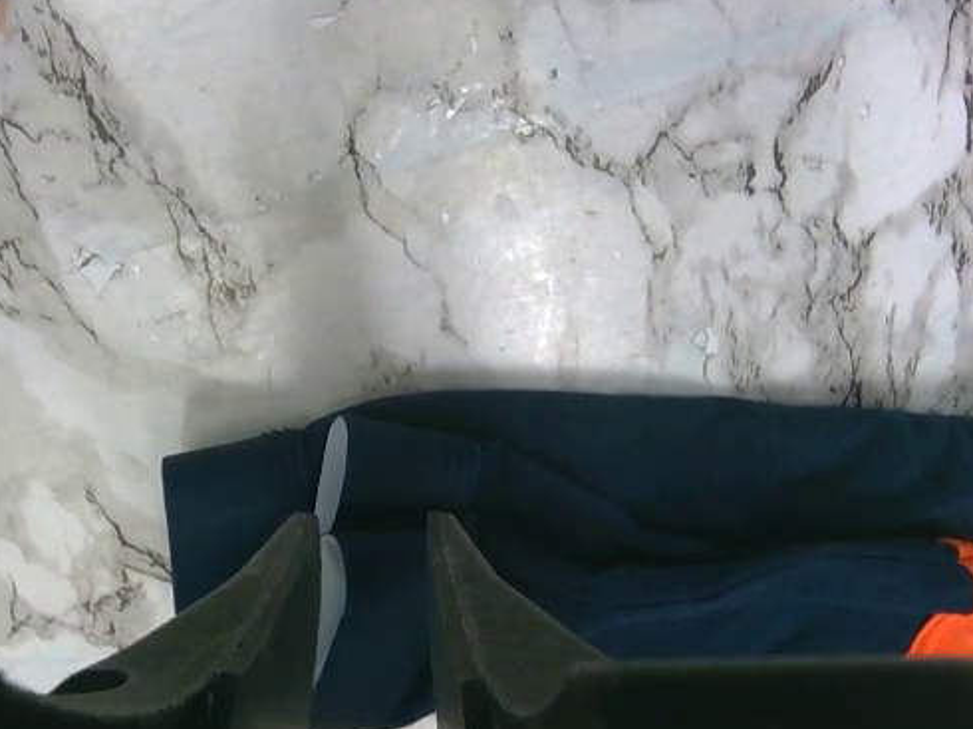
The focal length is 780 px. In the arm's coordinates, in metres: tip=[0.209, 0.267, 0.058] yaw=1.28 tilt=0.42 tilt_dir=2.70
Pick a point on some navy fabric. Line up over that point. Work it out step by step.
Navy fabric: pixel (676, 527)
Going straight down, the gripper lands at: (371, 474)
Gap right in the picture ≈ 0.073 m
Gap up in the picture ≈ -0.022 m
Picture right, in the arm's axes = (cos(yaw), sin(yaw)) = (cos(1.28), sin(1.28)) = (0.287, 0.958)
Picture up, in the arm's axes = (-sin(yaw), cos(yaw)) = (-0.958, 0.287)
Move = gap right × picture right + gap up × picture up = 0.073 × (0.287, 0.958) + (-0.022) × (-0.958, 0.287) = (0.042, 0.064) m
New position = tip + move = (0.209, 0.267) + (0.042, 0.064) = (0.251, 0.331) m
Length of the move = √(0.042² + 0.064²) = 0.077 m
Already lined up (within 0.02 m)? 0.077 ≥ 0.02, so no
